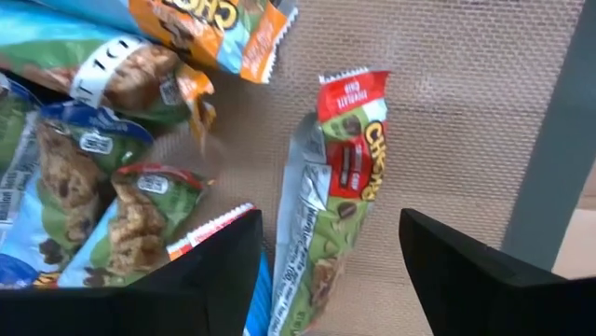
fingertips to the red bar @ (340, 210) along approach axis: 0.9 centimeters
